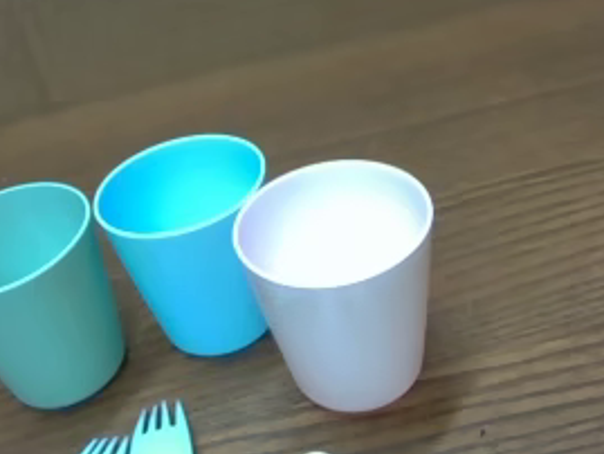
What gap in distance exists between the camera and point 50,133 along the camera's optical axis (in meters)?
0.57

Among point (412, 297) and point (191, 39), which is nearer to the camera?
point (412, 297)

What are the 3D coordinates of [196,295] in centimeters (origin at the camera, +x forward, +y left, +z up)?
(31.1, 4.5, -2.9)

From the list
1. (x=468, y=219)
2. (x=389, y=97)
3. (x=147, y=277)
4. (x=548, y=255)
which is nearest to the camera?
(x=147, y=277)

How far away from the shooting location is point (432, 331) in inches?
13.26

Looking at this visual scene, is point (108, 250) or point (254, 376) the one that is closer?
point (254, 376)

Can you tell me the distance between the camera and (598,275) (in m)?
0.35

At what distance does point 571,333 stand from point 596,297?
0.03m

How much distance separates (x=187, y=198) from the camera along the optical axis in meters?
0.35

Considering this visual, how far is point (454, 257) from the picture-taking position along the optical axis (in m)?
0.38

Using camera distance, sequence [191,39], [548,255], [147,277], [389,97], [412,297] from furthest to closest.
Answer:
[191,39] > [389,97] > [548,255] > [147,277] > [412,297]

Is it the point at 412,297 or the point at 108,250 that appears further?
the point at 108,250

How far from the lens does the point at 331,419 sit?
0.31 metres

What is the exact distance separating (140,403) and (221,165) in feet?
0.38

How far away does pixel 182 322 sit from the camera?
1.067 feet

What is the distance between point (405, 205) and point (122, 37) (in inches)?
14.97

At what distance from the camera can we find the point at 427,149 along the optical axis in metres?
0.46

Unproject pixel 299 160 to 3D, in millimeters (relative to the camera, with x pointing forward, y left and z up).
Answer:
(476, 2, 43)

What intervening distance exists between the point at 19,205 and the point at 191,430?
0.13 metres

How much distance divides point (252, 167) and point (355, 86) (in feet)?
0.81

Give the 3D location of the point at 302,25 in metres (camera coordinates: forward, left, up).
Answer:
(0.607, 0.000, 0.168)

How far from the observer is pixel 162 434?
0.30 m

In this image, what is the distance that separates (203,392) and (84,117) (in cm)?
33.0
